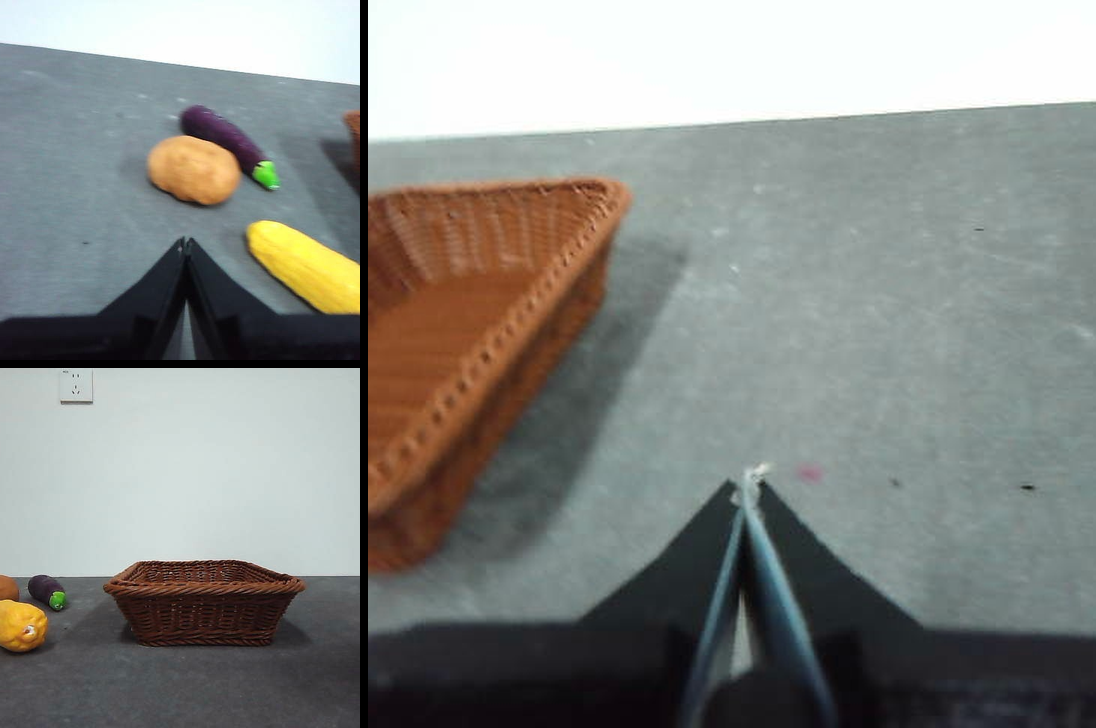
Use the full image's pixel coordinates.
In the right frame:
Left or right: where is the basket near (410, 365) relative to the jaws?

left

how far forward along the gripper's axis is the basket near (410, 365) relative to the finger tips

264 mm

